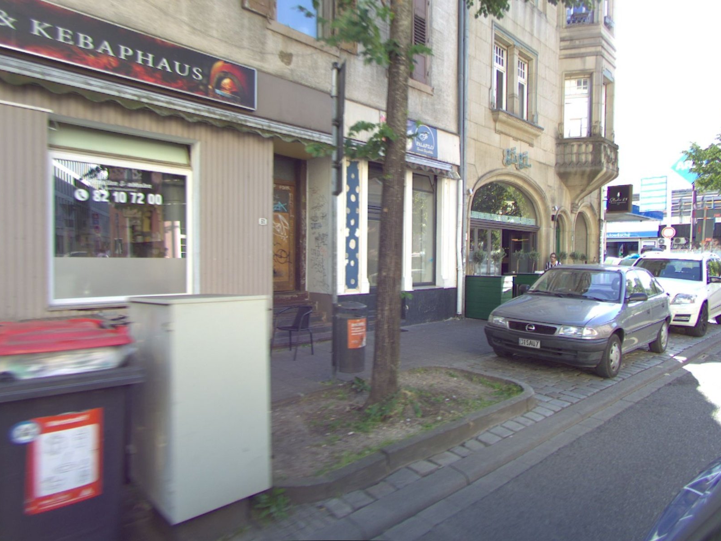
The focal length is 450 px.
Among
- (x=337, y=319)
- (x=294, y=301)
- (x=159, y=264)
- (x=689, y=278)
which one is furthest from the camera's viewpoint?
(x=689, y=278)

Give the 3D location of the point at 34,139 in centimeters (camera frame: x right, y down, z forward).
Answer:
(-375, -145, 495)

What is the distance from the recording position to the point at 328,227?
837 cm

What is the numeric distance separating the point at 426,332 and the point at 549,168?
8.40m

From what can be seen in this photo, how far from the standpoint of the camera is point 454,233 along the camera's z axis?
35.4 feet

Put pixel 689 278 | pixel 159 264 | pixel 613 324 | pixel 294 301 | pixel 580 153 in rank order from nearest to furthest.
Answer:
1. pixel 613 324
2. pixel 159 264
3. pixel 294 301
4. pixel 689 278
5. pixel 580 153

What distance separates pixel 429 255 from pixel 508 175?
390cm

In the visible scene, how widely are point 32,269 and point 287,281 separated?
14.7ft

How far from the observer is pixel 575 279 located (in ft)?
26.5

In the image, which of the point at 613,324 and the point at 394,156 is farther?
the point at 613,324

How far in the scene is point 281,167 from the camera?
8623 millimetres

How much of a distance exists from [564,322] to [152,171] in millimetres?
6115

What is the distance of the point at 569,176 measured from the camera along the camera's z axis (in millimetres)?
15075

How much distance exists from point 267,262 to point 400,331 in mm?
2857

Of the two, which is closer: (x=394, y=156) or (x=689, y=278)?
(x=394, y=156)

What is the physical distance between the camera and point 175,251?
678cm

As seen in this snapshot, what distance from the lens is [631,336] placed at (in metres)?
6.44

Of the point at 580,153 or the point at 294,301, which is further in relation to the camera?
the point at 580,153

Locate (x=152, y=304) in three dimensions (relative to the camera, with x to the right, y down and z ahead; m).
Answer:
(-2.82, 0.45, 5.95)

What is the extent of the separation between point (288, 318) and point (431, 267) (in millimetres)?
4348

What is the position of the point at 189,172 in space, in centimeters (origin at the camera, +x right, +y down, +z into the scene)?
(-253, -139, 649)

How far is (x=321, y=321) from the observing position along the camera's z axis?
26.4 ft

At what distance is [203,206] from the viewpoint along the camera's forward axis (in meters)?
6.39
